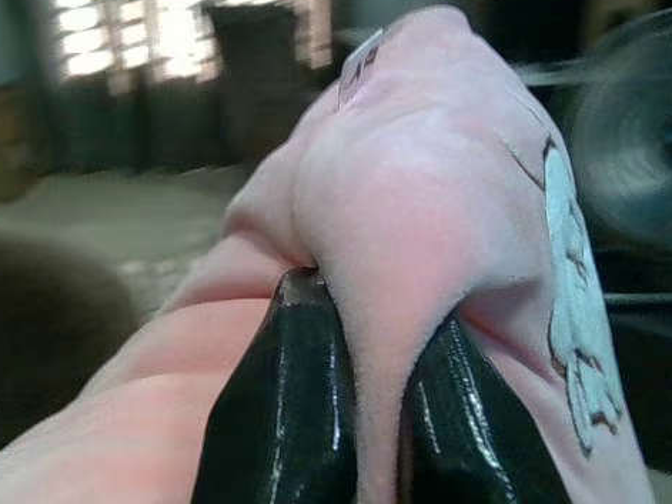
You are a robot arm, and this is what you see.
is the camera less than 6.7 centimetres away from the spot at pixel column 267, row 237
no
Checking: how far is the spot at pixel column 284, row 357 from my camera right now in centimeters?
6.3
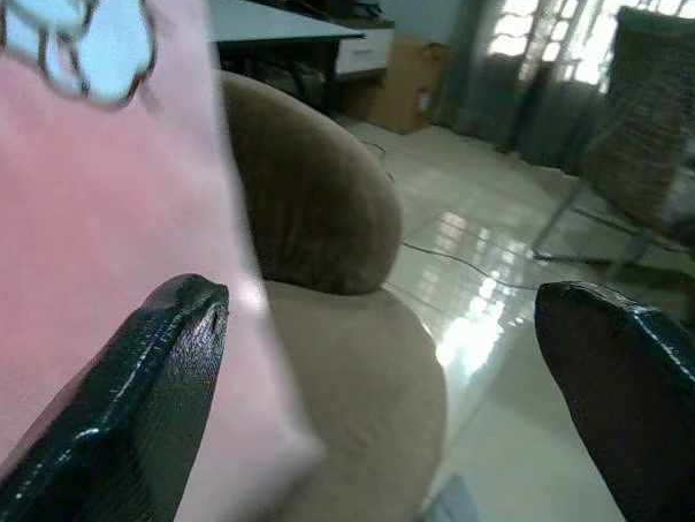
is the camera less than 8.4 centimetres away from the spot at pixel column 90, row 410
yes
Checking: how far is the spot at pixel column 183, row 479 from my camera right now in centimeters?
8.1
